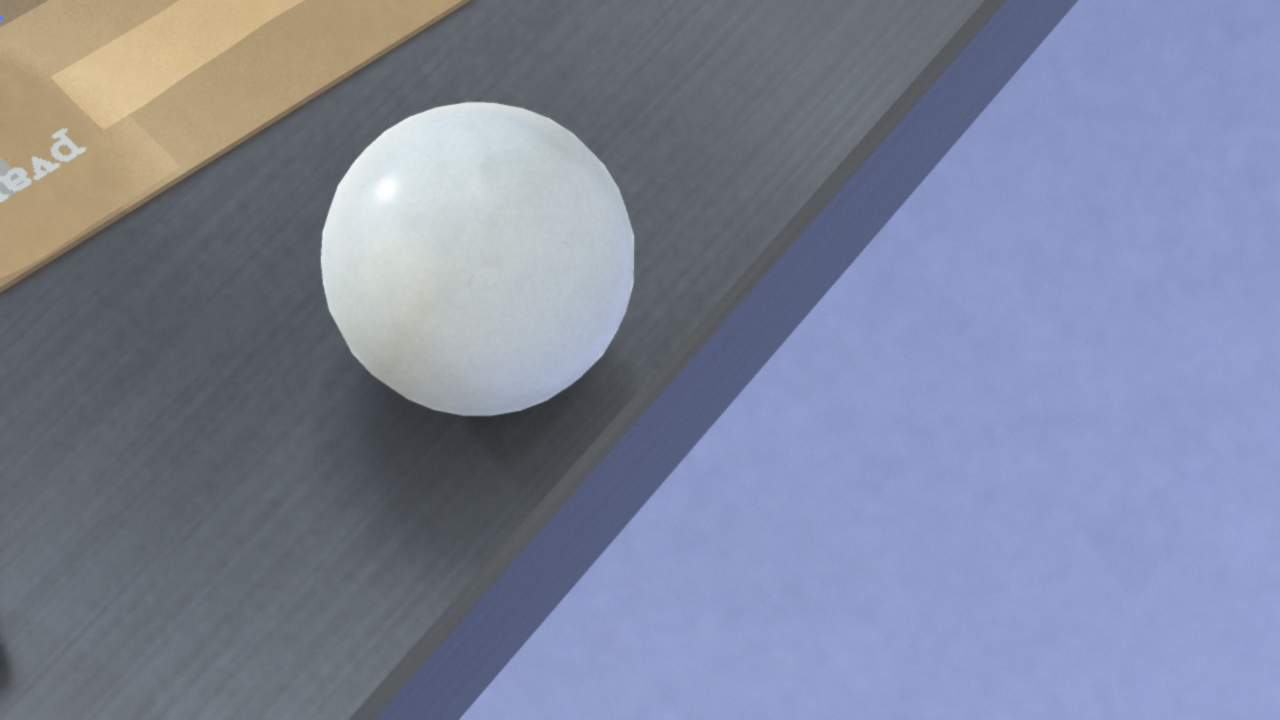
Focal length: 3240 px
### Estimate depth: the ball at pixel [477, 258]. Roughly is fine. Reply in plain English.
From the lens, the ball at pixel [477, 258] is about 42 centimetres away.

### Estimate depth: the spot at [555, 234]. Roughly is fine. Reply in plain English.
From the lens, the spot at [555, 234] is about 43 centimetres away.

### Estimate depth: the spot at [142, 100]. Roughly is fine. Reply in plain English.
From the lens, the spot at [142, 100] is about 48 centimetres away.

### Estimate depth: the spot at [262, 130]. Roughly is fine. Reply in plain English.
From the lens, the spot at [262, 130] is about 48 centimetres away.

### Estimate depth: the spot at [1031, 170]. Roughly is fine. Reply in plain English.
From the lens, the spot at [1031, 170] is about 145 centimetres away.

### Estimate depth: the spot at [616, 398]. Roughly is fine. Reply in plain English.
From the lens, the spot at [616, 398] is about 46 centimetres away.

### Guess how far the spot at [514, 117] is from the lens. Roughly is fine. Reply in plain English.
As far as I can tell, the spot at [514, 117] is 43 centimetres from the camera.

### need distance the ball at pixel [477, 258] to the spot at [262, 130]
Roughly is fine. Reply in plain English.
The distance of the ball at pixel [477, 258] from the spot at [262, 130] is about 7 centimetres.

